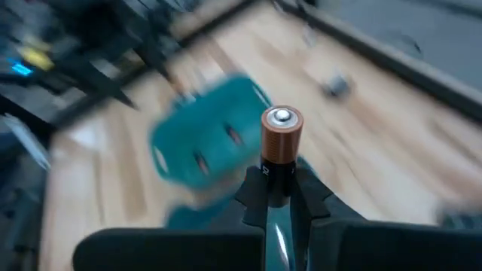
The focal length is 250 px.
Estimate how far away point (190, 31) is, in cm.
71.6
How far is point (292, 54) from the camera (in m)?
0.536
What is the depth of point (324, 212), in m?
0.067
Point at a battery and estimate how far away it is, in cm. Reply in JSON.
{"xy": [282, 119], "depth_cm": 8.7}
